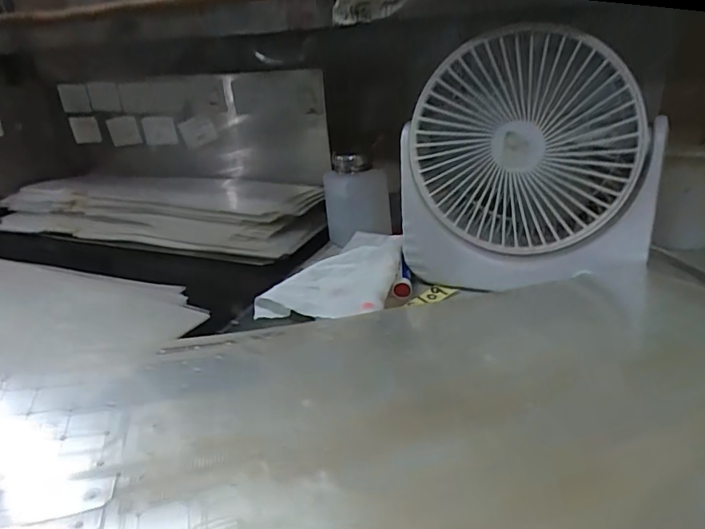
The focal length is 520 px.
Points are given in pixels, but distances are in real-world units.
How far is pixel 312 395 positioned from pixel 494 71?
27.4 centimetres

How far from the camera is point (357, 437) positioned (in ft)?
0.761

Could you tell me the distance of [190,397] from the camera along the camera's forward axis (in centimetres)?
27.2

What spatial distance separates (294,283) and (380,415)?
21.7 centimetres

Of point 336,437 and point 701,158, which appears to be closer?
point 336,437

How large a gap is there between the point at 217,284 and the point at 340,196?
165 mm

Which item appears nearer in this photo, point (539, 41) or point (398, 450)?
point (398, 450)

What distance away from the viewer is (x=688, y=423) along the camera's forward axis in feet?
0.737

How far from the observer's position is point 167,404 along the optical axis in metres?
0.266

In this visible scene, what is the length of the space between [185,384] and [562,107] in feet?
1.030

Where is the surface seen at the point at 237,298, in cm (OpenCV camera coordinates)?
(-12.4, 3.7, 55.8)

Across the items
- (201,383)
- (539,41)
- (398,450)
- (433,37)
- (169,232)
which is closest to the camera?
(398,450)

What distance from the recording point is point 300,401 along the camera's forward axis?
10.17 inches

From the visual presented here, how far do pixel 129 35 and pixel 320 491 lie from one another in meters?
0.508

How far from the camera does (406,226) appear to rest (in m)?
0.460

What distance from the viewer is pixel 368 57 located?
51.9cm

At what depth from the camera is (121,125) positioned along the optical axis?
73.5 centimetres

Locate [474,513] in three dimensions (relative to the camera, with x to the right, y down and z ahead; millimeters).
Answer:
(45, 93, 192)

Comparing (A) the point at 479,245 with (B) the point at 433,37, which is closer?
(A) the point at 479,245

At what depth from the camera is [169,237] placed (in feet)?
1.932

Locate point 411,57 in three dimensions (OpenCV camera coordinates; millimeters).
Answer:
(61, -216, 537)

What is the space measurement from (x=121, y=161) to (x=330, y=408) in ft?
2.181

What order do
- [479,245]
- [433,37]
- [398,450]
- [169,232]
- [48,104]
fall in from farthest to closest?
[48,104], [169,232], [433,37], [479,245], [398,450]
